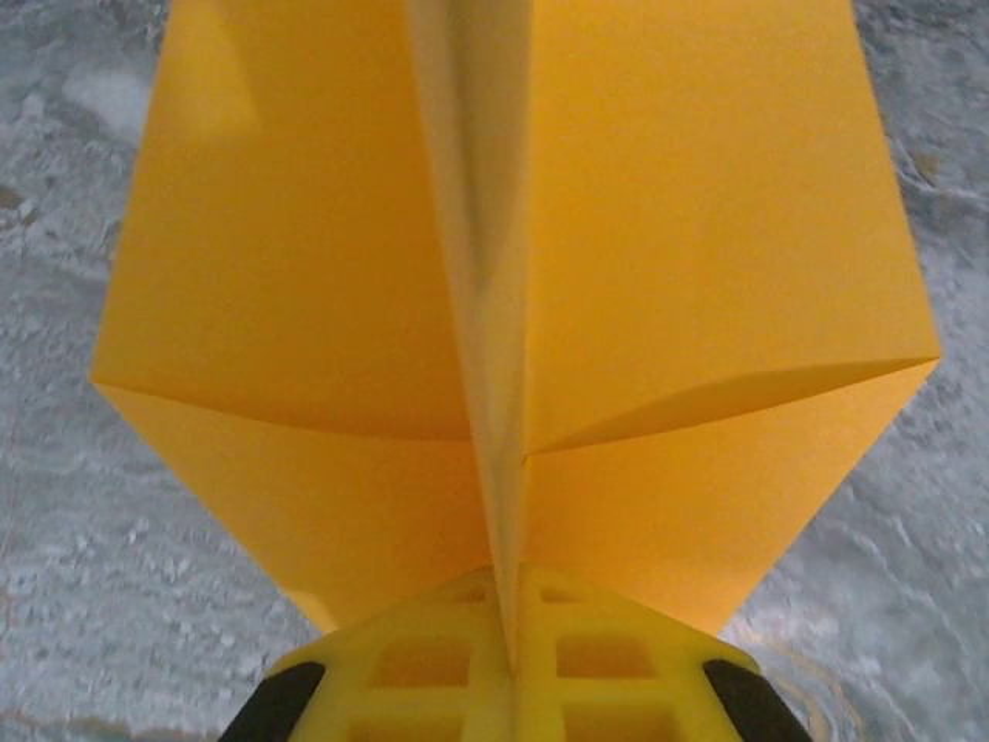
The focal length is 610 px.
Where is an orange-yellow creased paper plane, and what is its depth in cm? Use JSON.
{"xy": [592, 354], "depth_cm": 7.3}
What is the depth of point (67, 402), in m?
0.126
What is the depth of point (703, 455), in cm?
7.8
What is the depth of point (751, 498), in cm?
8.3
